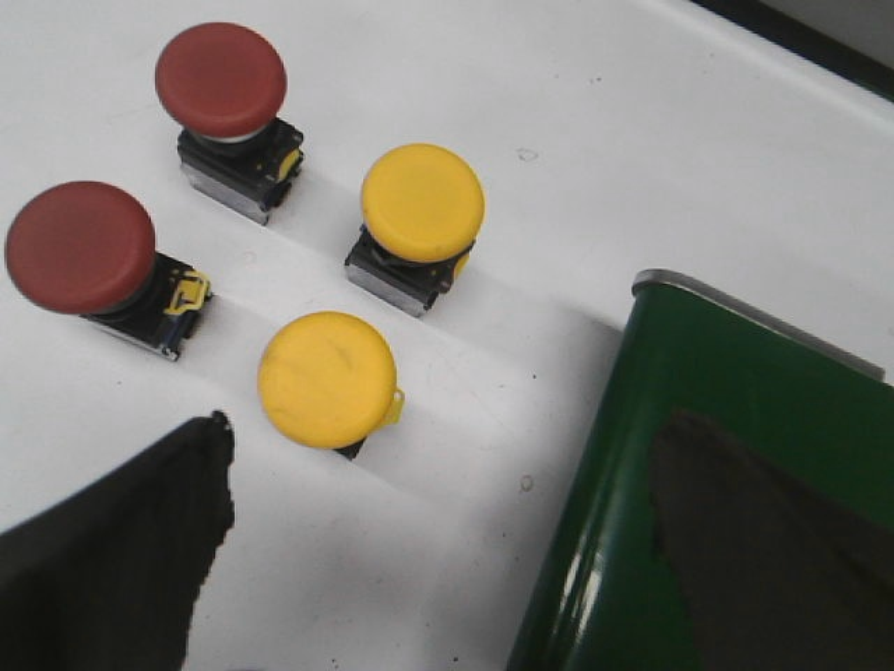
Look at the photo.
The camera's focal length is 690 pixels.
How far to the side of the end effector does the red button at pixel 81,241 lie in meters? Just the number. Count left as positive.
+0.098

Where do I need to move, side to side and up and down, to be pointing at the yellow button at pixel 423,196 in meters? Just the number. Count left and down as positive.
(+0.005, -0.030)

Going 0.27m along the direction the fingers point: short of the yellow button at pixel 423,196 still? Write 1 for yes and 0 for no.
0

